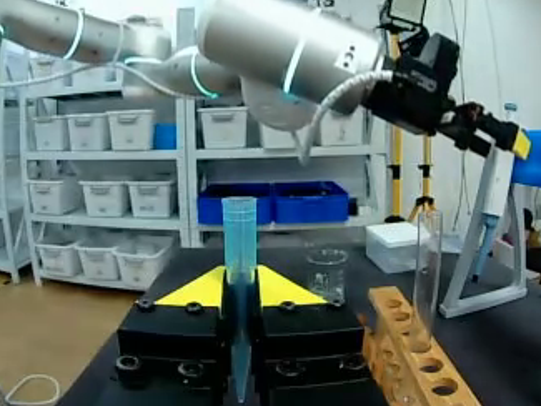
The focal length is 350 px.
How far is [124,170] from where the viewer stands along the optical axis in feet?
7.96

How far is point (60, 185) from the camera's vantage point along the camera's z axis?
1.99m

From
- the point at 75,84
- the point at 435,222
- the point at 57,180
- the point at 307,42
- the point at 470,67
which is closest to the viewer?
the point at 435,222

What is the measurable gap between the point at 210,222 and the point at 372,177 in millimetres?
1179

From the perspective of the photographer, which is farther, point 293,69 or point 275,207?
point 275,207

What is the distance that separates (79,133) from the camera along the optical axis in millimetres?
1929

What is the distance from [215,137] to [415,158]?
1.47 metres

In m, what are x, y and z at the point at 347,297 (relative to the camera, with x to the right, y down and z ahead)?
(0.130, 0.162, 0.574)

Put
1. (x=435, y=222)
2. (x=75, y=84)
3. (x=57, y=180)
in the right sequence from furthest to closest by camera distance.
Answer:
(x=57, y=180) → (x=75, y=84) → (x=435, y=222)

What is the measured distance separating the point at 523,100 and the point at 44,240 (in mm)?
4043

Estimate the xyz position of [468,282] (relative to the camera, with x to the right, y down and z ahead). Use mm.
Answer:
(361, 158, 561)

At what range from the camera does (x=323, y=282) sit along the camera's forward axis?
20.53 inches

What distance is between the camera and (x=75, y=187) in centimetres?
217.7

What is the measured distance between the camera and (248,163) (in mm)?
2481

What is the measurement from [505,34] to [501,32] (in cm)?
4.1

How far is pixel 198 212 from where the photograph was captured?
1977 millimetres

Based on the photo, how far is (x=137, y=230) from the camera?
2.37 meters

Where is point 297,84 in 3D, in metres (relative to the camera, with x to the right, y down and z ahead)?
(0.027, -0.116, 0.331)

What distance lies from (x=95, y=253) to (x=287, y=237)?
1.24 m

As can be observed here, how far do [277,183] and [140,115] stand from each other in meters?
1.04

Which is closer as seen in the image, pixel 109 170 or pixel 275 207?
pixel 275 207

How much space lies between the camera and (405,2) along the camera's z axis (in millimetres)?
1574
